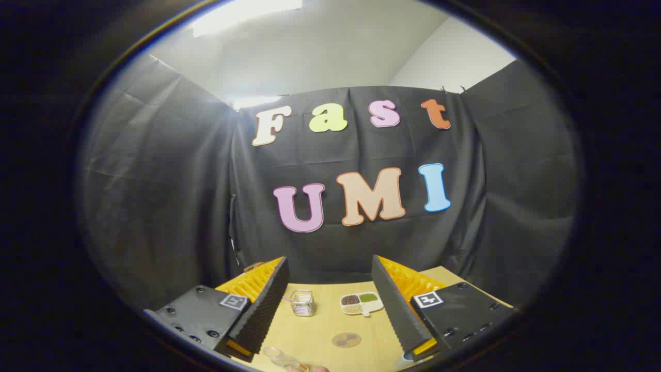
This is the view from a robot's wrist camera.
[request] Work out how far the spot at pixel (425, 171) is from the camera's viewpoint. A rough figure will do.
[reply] about 0.88 m
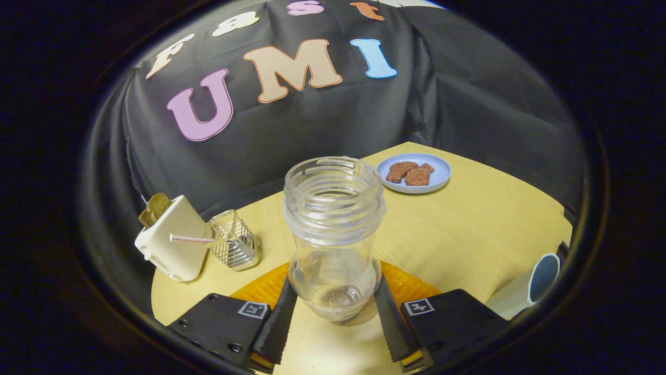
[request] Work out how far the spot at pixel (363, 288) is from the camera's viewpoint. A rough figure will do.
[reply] about 0.09 m
